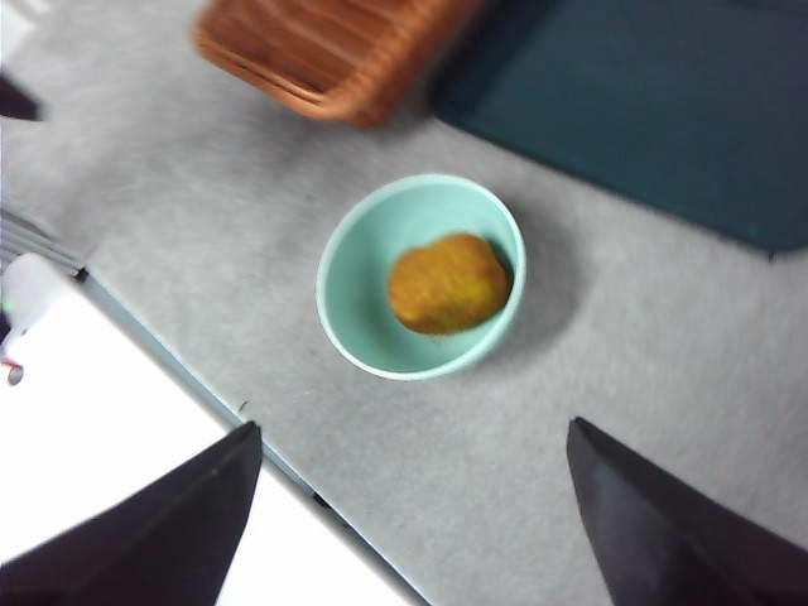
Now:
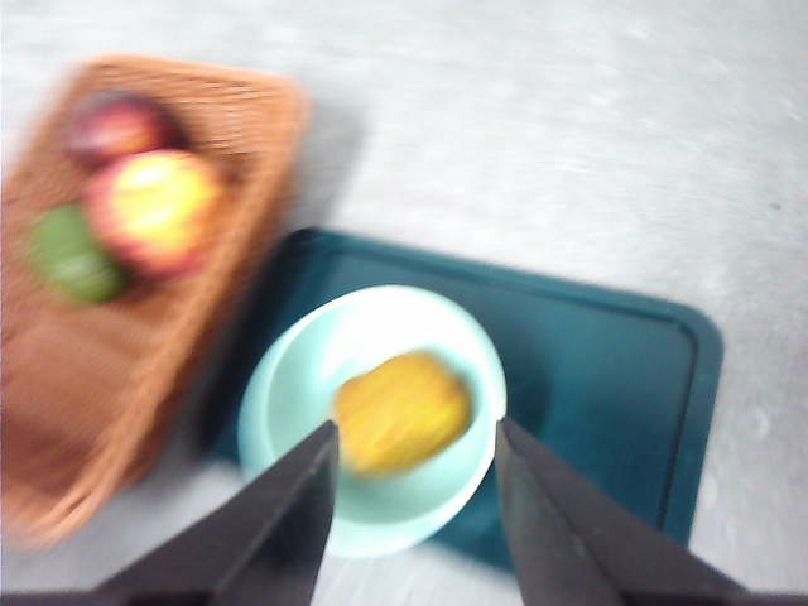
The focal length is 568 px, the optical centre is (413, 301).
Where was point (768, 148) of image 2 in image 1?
out of view
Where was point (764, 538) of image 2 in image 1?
out of view
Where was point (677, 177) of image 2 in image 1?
out of view
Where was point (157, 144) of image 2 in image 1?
out of view
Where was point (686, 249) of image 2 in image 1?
out of view
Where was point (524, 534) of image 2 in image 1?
on the gripper
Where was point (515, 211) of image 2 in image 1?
out of view
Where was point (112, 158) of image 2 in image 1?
out of view
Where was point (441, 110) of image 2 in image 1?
out of view
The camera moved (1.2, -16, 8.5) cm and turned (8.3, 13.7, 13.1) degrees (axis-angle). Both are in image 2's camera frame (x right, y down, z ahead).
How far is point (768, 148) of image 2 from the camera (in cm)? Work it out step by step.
Match in image 1: out of view, so can't triangulate
Depth ~ 33.0 cm
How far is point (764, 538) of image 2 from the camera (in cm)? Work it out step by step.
Match in image 1: out of view, so can't triangulate
Depth ~ 25.8 cm
